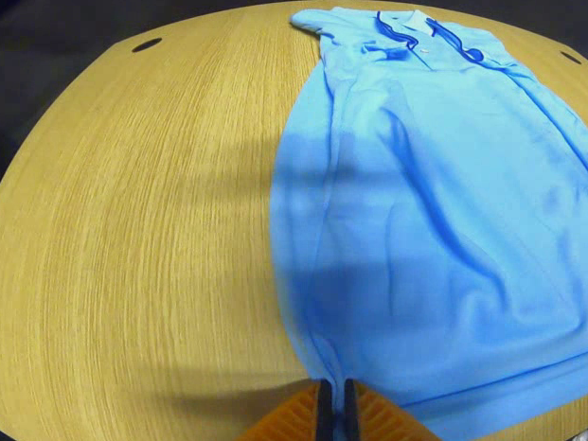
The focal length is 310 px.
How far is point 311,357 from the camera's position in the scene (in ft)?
0.43

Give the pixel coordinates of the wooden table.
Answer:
(111, 246)

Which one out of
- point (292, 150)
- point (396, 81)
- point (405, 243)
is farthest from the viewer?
point (396, 81)

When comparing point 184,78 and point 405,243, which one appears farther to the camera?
point 184,78

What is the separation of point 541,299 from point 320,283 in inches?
5.10

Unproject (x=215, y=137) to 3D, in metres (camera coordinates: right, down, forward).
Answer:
(-0.061, -0.073, 0.220)

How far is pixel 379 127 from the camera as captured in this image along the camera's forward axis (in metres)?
0.20

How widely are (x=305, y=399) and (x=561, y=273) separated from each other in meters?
0.17

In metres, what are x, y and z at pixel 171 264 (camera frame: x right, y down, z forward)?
(-0.073, 0.027, 0.167)

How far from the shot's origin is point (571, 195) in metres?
0.16

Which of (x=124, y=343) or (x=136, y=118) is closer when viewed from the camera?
(x=124, y=343)

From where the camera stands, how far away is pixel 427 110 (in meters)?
0.21

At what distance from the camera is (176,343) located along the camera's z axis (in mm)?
142

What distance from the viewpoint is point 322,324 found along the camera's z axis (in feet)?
0.46

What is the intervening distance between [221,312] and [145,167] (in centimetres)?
14.5

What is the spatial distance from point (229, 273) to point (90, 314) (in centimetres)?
10.4

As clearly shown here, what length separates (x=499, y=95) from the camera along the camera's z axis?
0.740 ft

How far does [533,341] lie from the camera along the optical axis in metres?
0.11
